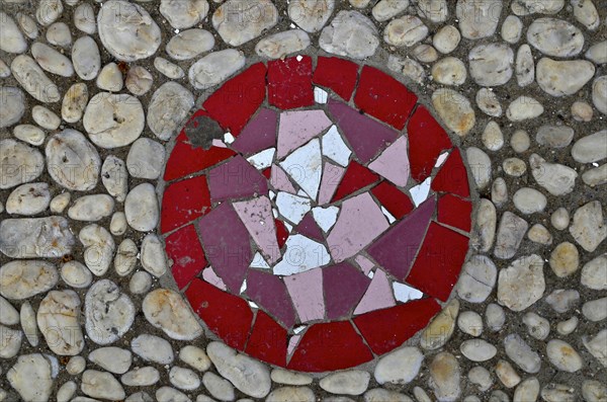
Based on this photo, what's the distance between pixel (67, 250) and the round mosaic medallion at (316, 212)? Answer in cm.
31.5
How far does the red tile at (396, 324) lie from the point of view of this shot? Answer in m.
1.142
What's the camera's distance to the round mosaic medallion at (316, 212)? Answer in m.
1.143
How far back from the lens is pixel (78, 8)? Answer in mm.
1132
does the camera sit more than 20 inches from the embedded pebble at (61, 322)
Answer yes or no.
yes
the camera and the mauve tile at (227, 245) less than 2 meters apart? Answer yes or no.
yes
